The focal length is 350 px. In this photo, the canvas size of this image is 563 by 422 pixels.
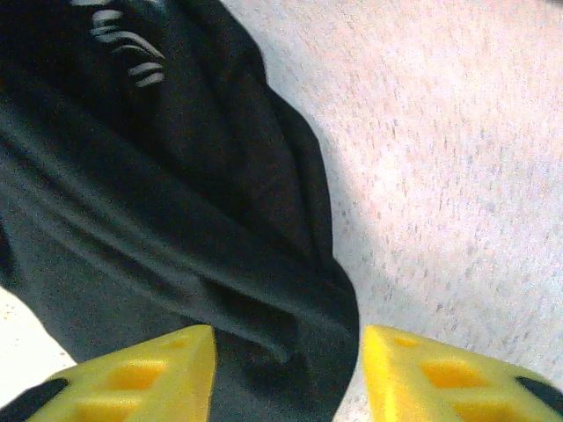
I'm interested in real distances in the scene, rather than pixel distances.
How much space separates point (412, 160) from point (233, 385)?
0.225 m

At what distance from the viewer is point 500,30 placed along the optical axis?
14.17 inches

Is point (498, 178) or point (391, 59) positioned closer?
point (498, 178)

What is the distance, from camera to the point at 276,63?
344 millimetres

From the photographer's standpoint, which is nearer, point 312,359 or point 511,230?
point 312,359

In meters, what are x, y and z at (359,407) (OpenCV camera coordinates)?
(0.049, 0.125, 0.220)

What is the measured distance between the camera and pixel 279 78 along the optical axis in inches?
13.23

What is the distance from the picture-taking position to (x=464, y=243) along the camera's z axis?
265 millimetres

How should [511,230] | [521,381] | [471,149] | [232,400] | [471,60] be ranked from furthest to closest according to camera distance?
1. [471,60]
2. [471,149]
3. [511,230]
4. [232,400]
5. [521,381]

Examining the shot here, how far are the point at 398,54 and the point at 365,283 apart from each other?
23.9 cm

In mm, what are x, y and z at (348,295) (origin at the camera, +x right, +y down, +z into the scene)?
(46, 56, 238)

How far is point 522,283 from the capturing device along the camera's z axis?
0.252m

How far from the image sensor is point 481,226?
0.271m

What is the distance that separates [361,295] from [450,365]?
0.601ft

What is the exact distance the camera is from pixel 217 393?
0.197m

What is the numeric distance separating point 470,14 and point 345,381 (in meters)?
0.394

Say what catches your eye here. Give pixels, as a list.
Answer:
- t-shirt (176,202)

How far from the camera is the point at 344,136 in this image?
0.307 metres
